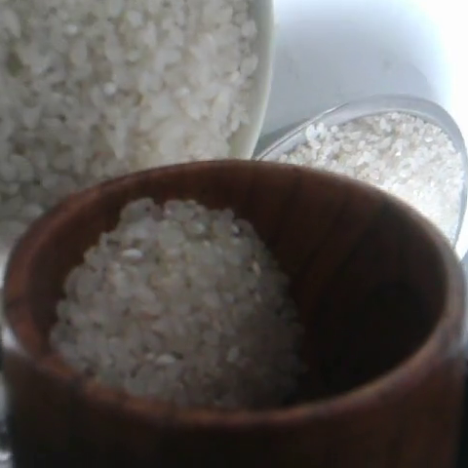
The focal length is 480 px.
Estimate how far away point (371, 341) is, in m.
0.106
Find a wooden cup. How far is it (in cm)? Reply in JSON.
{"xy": [376, 275], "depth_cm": 10.4}
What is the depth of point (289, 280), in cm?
11.7
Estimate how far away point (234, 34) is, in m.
0.119
